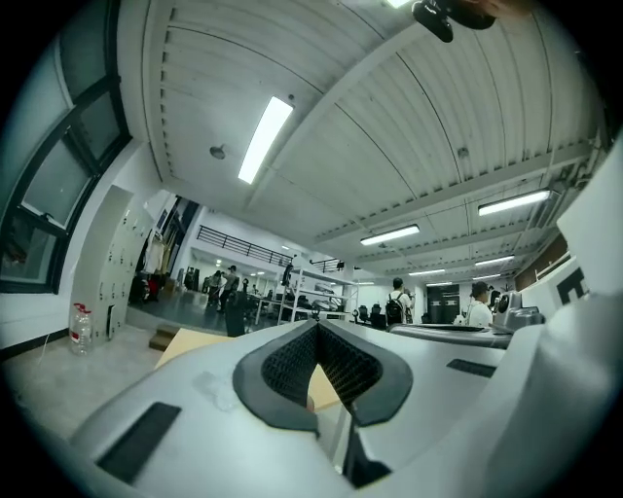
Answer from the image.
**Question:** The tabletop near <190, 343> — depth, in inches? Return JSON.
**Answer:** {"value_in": 27.1}

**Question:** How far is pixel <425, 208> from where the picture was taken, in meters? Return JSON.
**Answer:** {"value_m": 1.847}

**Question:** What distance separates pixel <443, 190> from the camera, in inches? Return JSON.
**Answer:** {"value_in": 62.8}

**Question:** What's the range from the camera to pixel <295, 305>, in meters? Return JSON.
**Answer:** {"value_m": 2.680}

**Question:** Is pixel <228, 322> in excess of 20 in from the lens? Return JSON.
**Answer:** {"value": true}

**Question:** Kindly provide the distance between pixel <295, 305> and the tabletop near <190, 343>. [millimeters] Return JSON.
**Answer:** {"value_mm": 2096}

